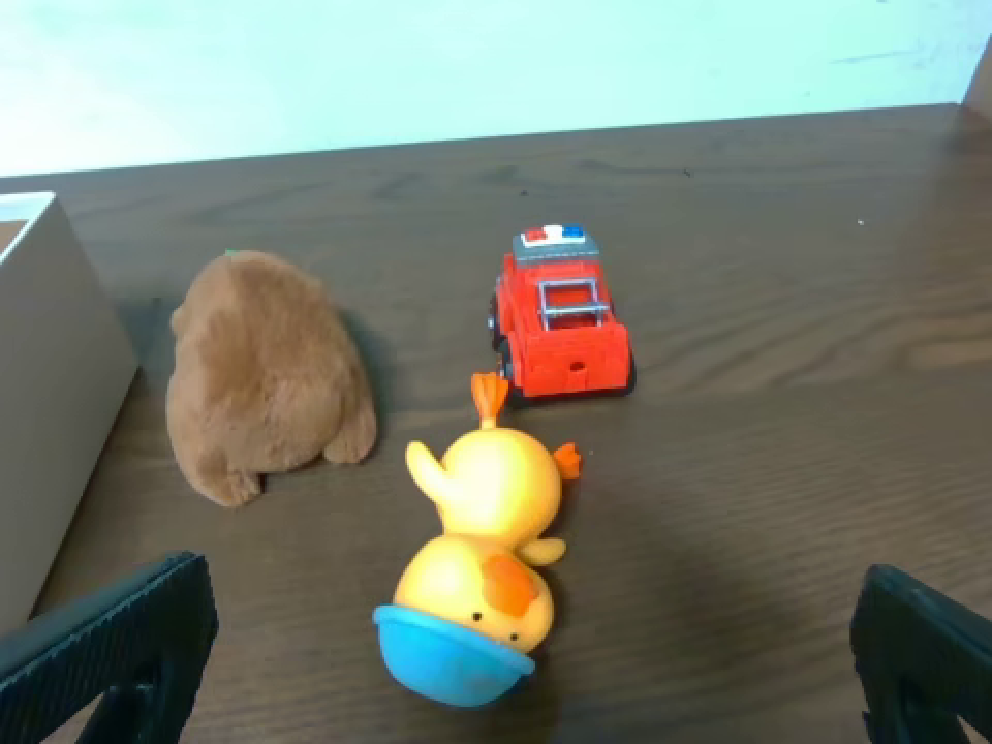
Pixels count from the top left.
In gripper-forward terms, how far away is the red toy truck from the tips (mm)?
213
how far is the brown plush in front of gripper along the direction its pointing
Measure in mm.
174
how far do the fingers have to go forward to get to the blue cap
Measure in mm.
76
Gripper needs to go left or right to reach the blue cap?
left
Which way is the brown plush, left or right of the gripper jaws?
left
